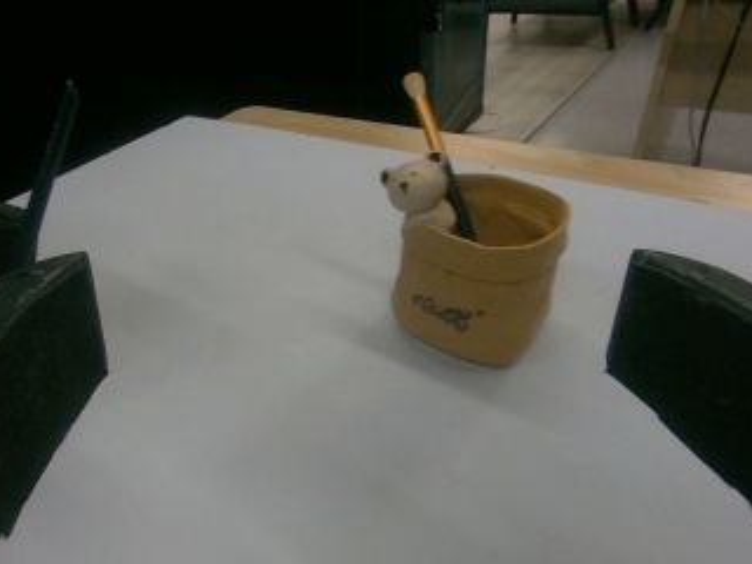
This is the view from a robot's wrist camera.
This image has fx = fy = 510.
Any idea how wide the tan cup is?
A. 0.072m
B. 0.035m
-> A
